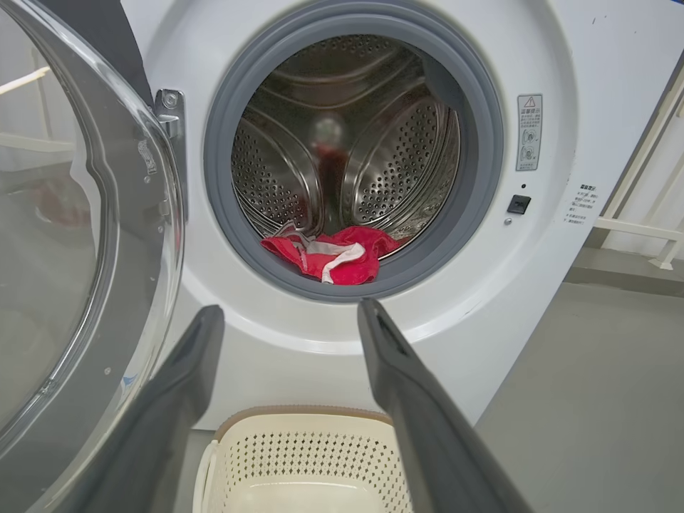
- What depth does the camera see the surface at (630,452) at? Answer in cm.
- 70.4 cm
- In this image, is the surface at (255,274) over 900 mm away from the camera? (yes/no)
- no
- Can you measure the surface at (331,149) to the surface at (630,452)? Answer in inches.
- 31.7 in
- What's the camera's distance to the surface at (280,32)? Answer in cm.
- 29.8 cm
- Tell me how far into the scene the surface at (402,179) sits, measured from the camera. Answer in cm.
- 70.1 cm
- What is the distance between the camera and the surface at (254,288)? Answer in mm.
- 428 mm
